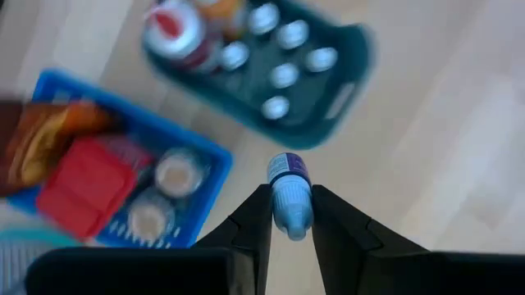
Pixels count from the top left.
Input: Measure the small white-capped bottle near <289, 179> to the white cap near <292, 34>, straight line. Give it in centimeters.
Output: 14.0
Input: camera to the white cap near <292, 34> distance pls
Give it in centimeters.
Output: 19.9
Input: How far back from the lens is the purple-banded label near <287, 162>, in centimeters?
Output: 11.4
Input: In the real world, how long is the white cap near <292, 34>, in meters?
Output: 0.025
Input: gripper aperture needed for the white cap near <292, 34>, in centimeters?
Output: 1.8
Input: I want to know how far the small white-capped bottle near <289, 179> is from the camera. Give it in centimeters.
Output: 10.2
